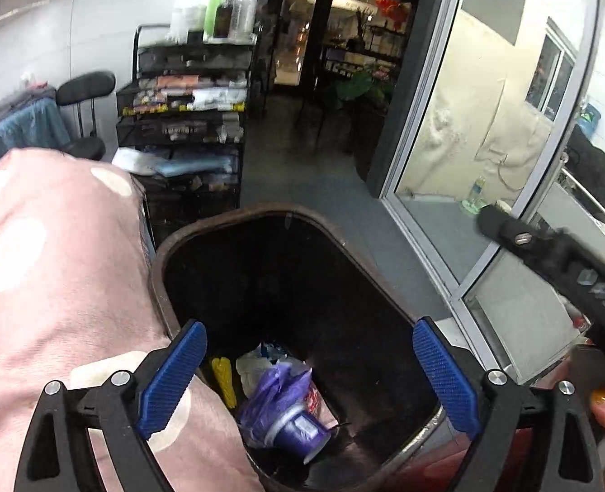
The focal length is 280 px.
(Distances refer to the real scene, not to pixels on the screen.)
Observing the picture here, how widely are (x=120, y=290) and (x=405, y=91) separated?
1.526 meters

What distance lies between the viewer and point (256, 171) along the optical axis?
1.763 m

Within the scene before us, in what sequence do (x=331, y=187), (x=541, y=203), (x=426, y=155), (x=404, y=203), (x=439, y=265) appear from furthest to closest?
(x=331, y=187) → (x=404, y=203) → (x=426, y=155) → (x=439, y=265) → (x=541, y=203)

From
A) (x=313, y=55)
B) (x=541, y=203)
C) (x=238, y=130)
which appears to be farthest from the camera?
(x=313, y=55)

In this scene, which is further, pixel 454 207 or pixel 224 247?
pixel 454 207

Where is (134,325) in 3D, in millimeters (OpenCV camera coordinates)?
(-126, 59, 174)

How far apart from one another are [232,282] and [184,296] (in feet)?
0.262

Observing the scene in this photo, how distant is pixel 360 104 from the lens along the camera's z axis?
1838 mm

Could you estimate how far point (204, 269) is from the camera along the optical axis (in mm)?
317

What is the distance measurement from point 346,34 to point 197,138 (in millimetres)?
3892

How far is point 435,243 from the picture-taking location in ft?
4.450

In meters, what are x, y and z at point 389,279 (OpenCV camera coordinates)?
(0.389, 0.150, 1.193)

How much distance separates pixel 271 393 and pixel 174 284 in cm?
22.2

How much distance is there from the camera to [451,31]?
0.930 metres

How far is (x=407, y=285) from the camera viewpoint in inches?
46.49

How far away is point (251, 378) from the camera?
43.3cm

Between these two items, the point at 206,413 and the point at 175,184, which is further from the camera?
the point at 175,184

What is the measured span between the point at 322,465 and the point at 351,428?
0.311ft

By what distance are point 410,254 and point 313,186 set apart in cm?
74.4

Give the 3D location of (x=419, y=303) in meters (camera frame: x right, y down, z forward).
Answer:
(0.504, 0.251, 1.112)

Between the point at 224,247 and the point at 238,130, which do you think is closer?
the point at 224,247

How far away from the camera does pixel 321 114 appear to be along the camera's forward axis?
2936mm

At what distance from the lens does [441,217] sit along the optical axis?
1582 mm
